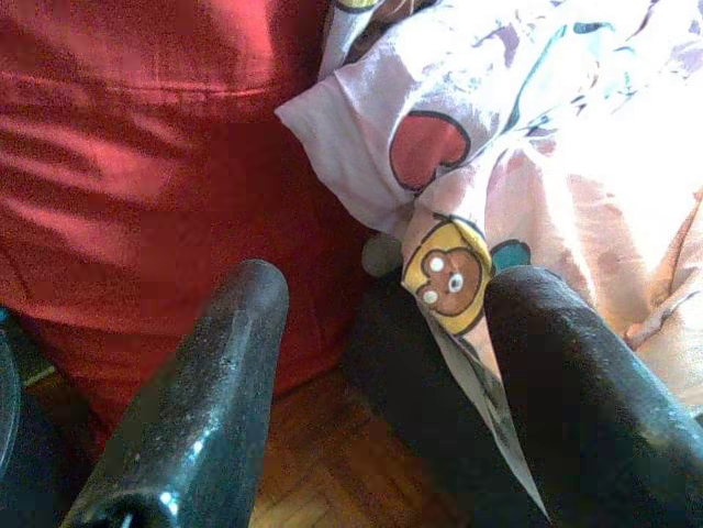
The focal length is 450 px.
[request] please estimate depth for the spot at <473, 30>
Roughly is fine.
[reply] 32 centimetres.
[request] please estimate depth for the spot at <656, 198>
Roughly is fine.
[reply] 30 centimetres.
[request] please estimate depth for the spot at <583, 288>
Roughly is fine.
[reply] 28 centimetres.
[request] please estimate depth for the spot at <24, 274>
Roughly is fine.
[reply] 34 centimetres.
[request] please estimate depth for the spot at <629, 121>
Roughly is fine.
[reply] 36 centimetres.
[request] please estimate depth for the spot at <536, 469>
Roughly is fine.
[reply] 8 centimetres.
